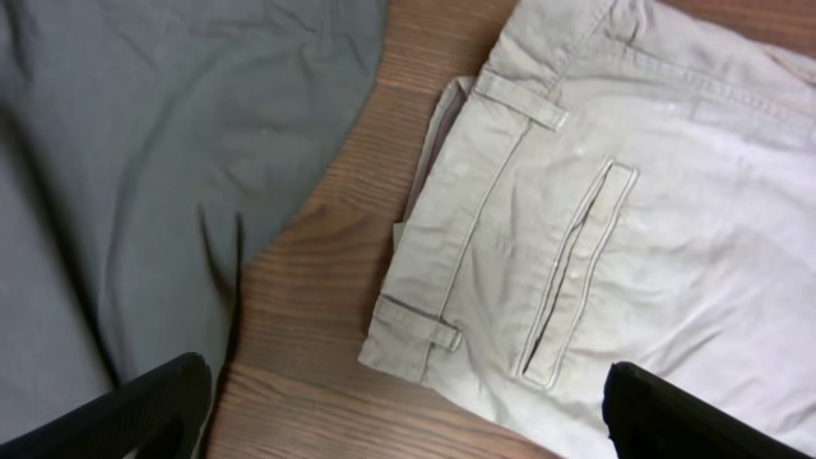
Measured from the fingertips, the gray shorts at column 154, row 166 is 236 millimeters away.
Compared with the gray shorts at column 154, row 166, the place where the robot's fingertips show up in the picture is lower.
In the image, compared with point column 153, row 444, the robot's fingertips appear higher.
